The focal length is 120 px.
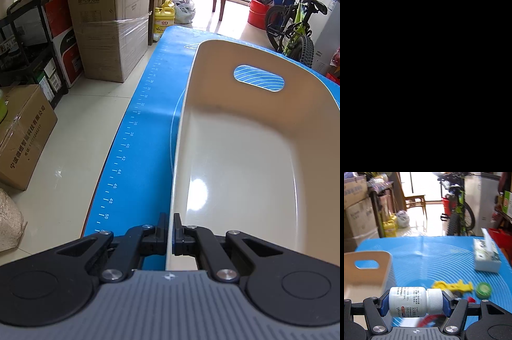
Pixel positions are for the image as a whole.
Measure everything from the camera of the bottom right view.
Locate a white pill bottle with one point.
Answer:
(410, 302)

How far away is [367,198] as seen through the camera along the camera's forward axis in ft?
3.240

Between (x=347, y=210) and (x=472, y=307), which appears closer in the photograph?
(x=472, y=307)

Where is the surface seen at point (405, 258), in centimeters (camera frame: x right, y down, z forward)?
(-8.7, 0.8, 47.0)

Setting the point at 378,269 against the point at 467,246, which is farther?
the point at 467,246

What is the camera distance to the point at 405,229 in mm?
1790

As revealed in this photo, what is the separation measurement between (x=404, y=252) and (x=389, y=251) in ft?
0.225

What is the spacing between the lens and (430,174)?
256.5 centimetres

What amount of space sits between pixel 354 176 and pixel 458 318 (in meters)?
1.150

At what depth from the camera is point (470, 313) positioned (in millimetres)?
87

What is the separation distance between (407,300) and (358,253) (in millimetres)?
274

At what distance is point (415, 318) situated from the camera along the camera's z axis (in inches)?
10.02

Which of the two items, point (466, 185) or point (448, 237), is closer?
point (448, 237)

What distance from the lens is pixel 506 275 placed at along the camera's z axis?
0.374 metres

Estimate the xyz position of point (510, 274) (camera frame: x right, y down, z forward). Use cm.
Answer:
(30.6, 5.9, 37.7)

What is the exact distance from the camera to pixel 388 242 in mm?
574

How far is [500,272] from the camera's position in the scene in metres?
0.386

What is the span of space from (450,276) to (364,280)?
0.911 ft
